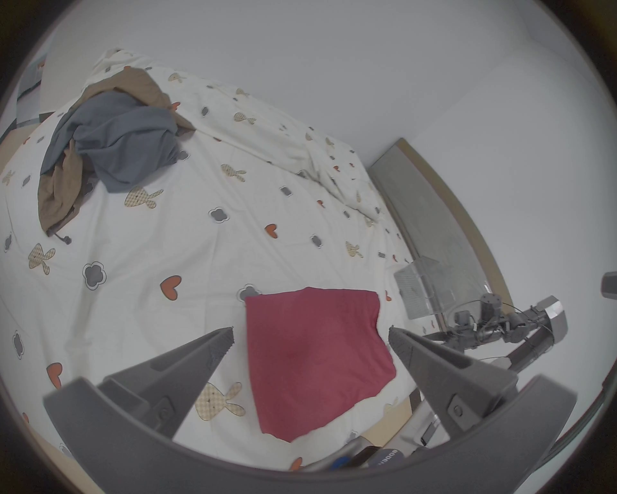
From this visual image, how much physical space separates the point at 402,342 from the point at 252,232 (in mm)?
358

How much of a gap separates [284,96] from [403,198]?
100.6cm

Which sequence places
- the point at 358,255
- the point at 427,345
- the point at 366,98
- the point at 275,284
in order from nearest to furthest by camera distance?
the point at 427,345
the point at 275,284
the point at 358,255
the point at 366,98

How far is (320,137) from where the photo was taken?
2.940ft

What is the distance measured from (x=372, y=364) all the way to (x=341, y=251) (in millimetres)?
338

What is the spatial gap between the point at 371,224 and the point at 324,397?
28.98 inches

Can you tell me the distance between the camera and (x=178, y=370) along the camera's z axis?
4.4 cm

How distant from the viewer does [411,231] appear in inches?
38.77

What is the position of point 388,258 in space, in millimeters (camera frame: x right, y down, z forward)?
(360, 48, 709)

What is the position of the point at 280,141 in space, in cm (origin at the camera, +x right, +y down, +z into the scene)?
(-10.3, -39.8, 55.7)

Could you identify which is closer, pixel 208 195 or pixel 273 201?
pixel 208 195

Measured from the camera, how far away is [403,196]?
1.061 meters

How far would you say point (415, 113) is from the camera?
3.005 feet

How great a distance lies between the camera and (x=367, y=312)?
1.230 ft

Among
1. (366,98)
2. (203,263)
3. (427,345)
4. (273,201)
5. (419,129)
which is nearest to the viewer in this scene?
(427,345)

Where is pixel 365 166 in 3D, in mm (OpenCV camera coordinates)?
(511, -725, 1343)

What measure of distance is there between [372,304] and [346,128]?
1.152 meters

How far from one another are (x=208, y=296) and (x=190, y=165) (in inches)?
13.69

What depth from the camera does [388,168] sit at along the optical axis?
1183 millimetres

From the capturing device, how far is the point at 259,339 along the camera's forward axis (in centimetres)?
24.1

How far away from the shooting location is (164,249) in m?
0.241

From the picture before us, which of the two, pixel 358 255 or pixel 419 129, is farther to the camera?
pixel 419 129
